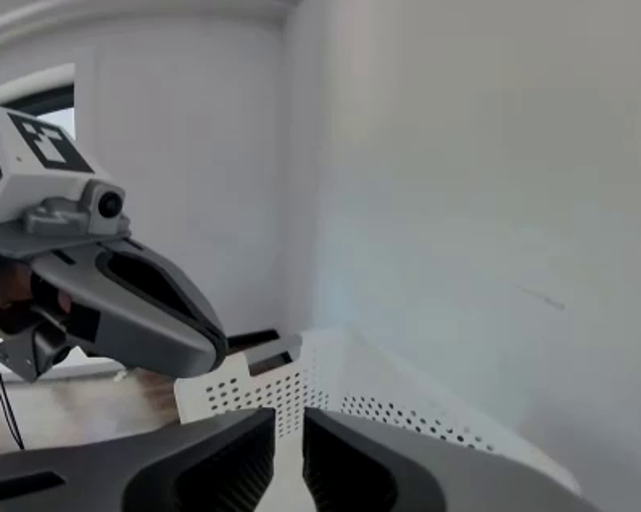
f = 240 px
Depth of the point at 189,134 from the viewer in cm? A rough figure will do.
105 cm.
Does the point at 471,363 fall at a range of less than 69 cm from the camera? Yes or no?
Yes.
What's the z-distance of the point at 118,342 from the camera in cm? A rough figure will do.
9 cm.
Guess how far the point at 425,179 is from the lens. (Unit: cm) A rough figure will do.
49 cm.
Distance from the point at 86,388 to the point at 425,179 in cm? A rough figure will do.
212 cm.
